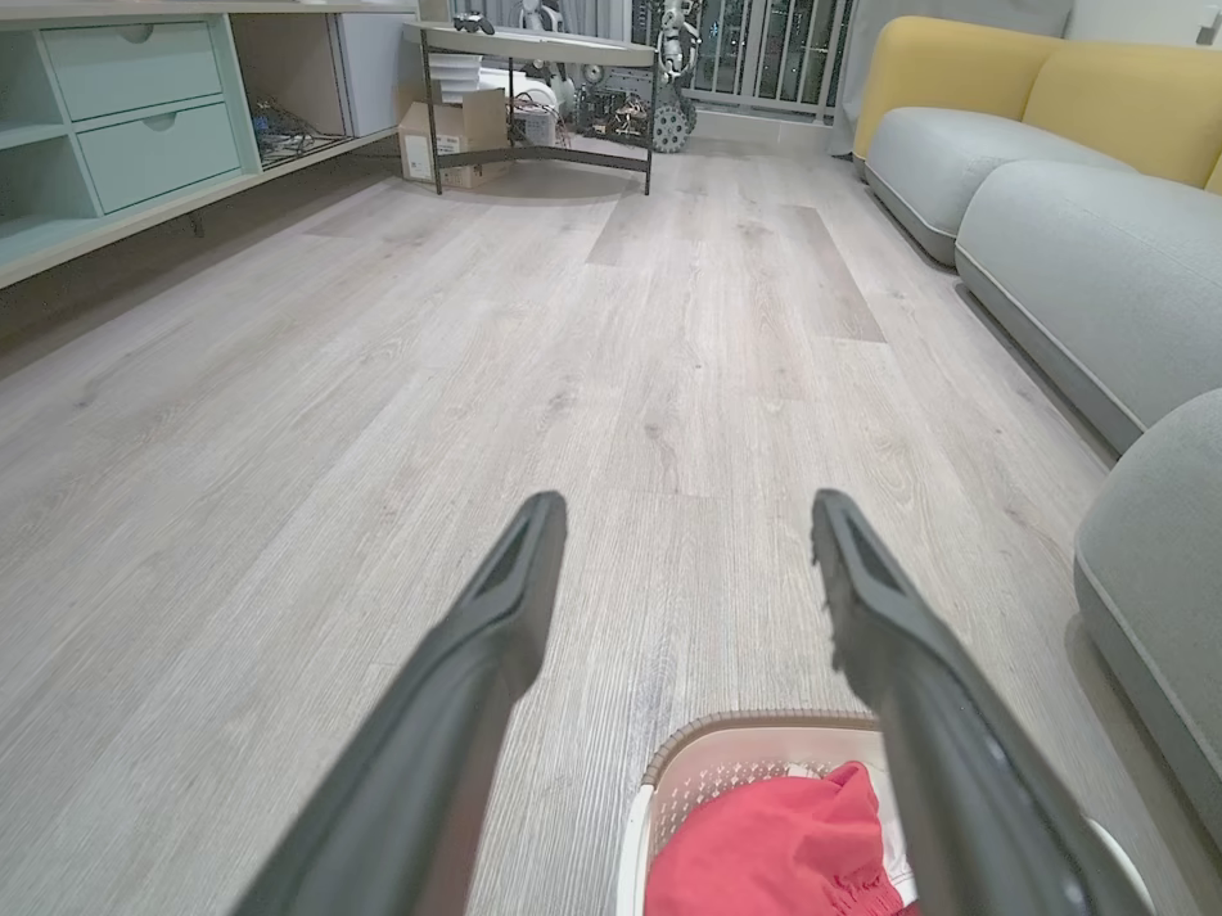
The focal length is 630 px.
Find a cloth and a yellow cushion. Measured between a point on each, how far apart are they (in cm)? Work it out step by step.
Cloth: pixel (769, 853), depth ≈ 40.5 cm
Yellow cushion: pixel (1146, 102), depth ≈ 186.7 cm
Gap in the image plane ≈ 184.8 cm
Depth gap = 186.7 - 40.5 = 146.2 cm
Distance = sqrt(gap in the image plane^2 + depth gap^2) = sqrt(184.8^2 + 146.2^2) = 235.6 cm
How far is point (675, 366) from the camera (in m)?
1.232
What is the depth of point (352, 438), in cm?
93.9
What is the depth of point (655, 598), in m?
0.738
